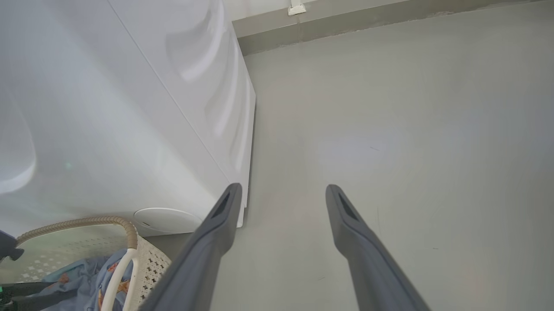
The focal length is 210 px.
1. depth check: the surface at [367, 285] vs the surface at [184, 220], which is farther
the surface at [184, 220]
2. In this photo, does the surface at [479, 231] lie less than 20 cm from the point the shot was taken from? Yes or no?
no
3. what depth is the surface at [509, 270] at
Answer in centimeters.
26.1 cm
4. Tell me whether the surface at [466, 298] is closer to the camera than the surface at [494, 100]. Yes or no?
yes
5. What distance is the surface at [144, 163] from the camera at (centimeters)?
22.5 cm
6. What's the as-the-crow-flies distance from the surface at [144, 163] to the surface at [367, 285] (centimeters)?
23.4 cm
